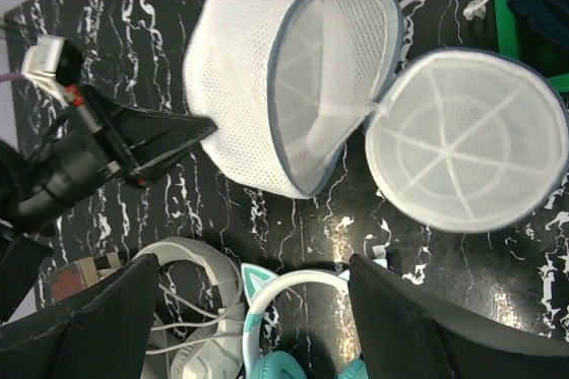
- Test: the lid @ (470,142) width greater than 200 millimetres? Return a boolean.
- False
- Depth estimate for the white-grey headphones @ (197,370), please.
- 450 millimetres.
- Tell me the distance from the viewpoint to the lid @ (470,142).
- 309 millimetres.
